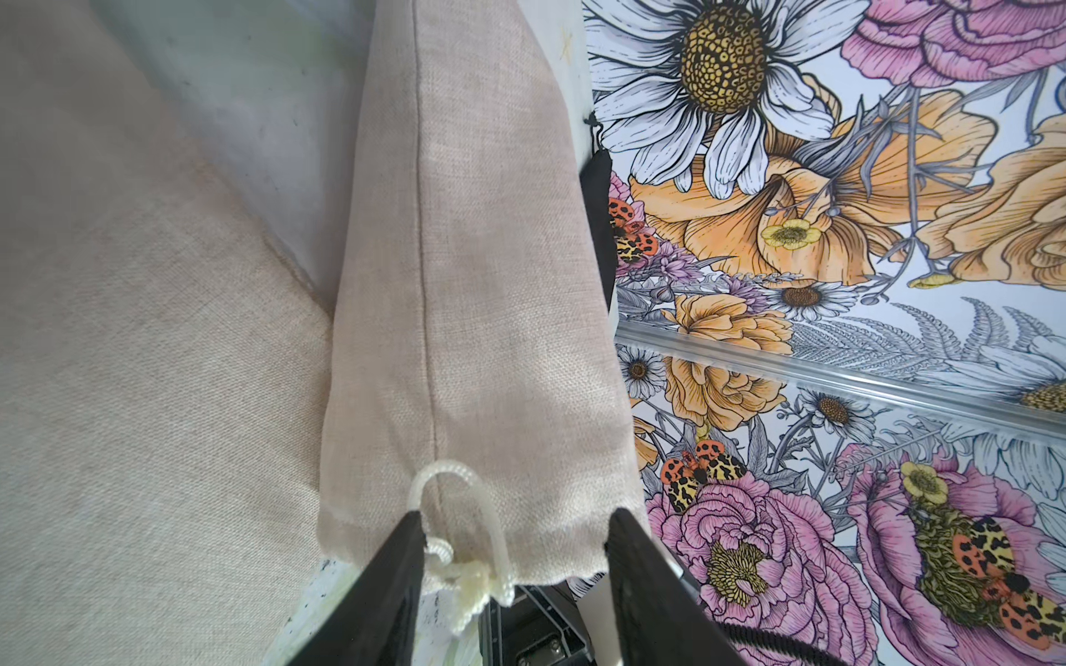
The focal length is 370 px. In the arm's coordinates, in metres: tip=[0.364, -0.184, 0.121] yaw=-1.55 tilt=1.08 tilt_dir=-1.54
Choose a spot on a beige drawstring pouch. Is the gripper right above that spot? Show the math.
Beige drawstring pouch: at (475, 364)
Where the gripper would land: (406, 473)
Gap right in the image ≈ 0.027 m
Gap up in the image ≈ 0.022 m
Image right, in the arm's axes = (cos(yaw), sin(yaw)) = (cos(-1.55), sin(-1.55)) = (0.021, -1.000)
Image up, in the arm's axes = (-sin(yaw), cos(yaw)) = (1.000, 0.021)
Move = gap right * image right + gap up * image up = 0.027 * (0.021, -1.000) + 0.022 * (1.000, 0.021) = (0.023, -0.027) m
New position = tip + move = (0.364, -0.184) + (0.023, -0.027) = (0.387, -0.211) m
Length of the move = sqrt(0.023^2 + (-0.027)^2) = 0.035 m
Lined up (within 0.02 m)? 0.035 >= 0.02, so no
